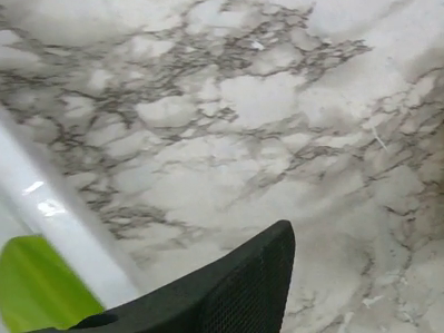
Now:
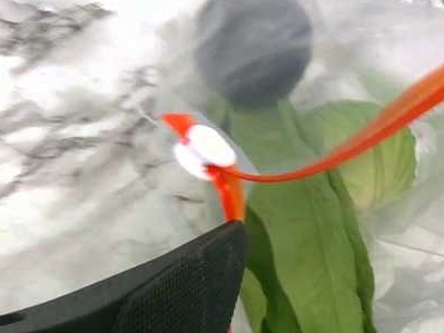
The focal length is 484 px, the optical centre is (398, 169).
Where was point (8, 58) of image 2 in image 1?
[296, 78]
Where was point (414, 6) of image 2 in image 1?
out of view
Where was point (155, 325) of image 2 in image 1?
on the gripper
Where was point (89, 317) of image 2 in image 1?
on the gripper
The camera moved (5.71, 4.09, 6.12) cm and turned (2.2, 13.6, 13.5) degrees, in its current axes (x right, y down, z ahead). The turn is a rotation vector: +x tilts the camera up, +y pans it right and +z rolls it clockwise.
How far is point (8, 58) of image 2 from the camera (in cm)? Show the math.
Match in image 1: (296, 78)
Lens distortion: too large to triangulate
Depth by eye ≈ 29.2 cm
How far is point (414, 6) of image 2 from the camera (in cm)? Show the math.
Match in image 1: out of view, so can't triangulate
Depth by eye ≈ 46.7 cm
